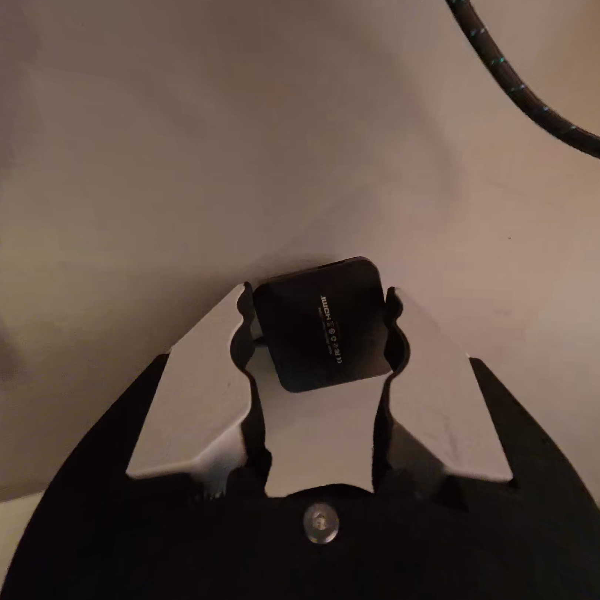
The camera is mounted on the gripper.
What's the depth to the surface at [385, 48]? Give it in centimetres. ~15.4 centimetres
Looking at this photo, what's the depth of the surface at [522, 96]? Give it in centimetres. ~12.9 centimetres
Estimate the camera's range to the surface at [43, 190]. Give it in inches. ~5.8 inches
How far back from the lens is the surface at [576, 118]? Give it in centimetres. ~17.0 centimetres
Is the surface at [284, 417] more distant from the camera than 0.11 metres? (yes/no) yes
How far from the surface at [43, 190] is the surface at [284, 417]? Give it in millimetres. ~165 millimetres
